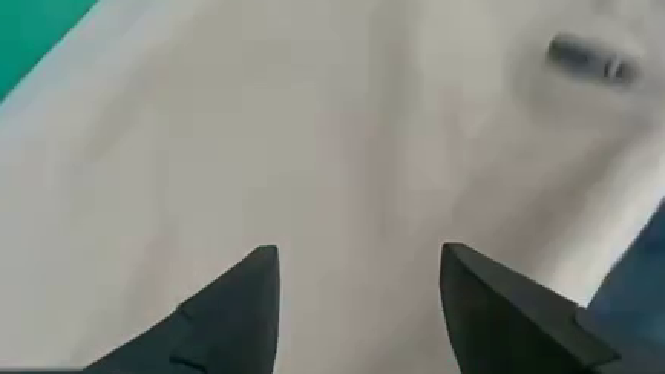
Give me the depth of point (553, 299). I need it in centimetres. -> roughly 8.0 cm
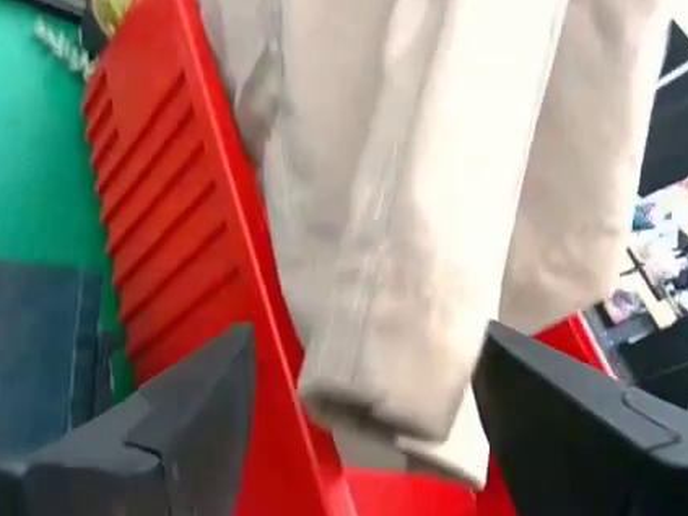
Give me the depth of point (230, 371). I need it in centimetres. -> roughly 8.3 cm
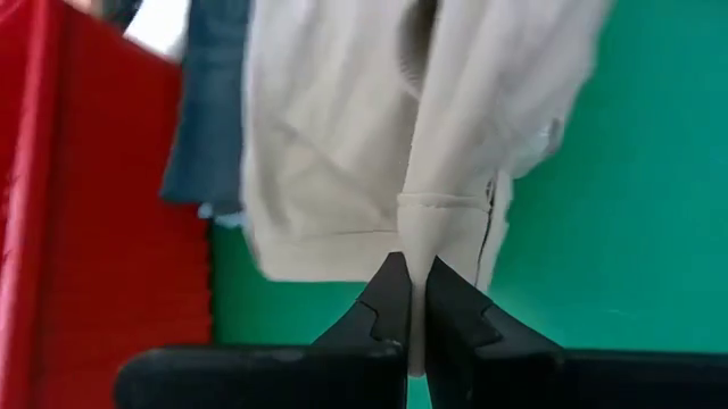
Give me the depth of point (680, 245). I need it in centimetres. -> roughly 25.4 cm
